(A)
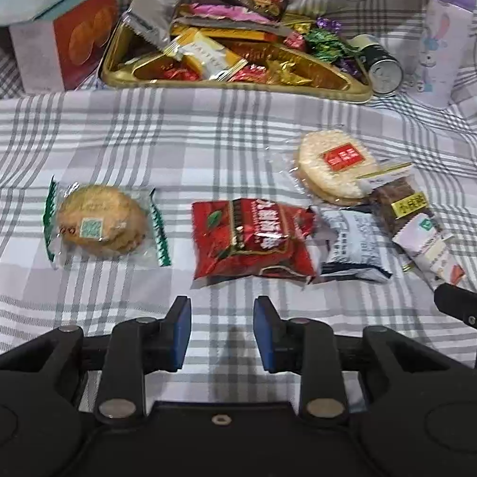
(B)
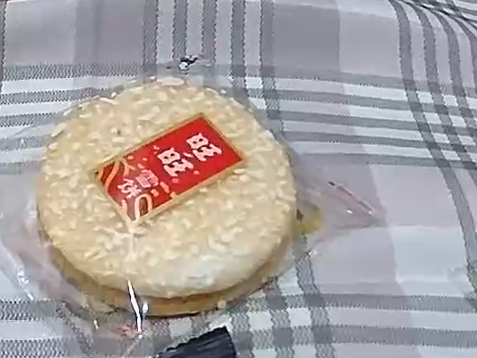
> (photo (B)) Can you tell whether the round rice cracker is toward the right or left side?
left
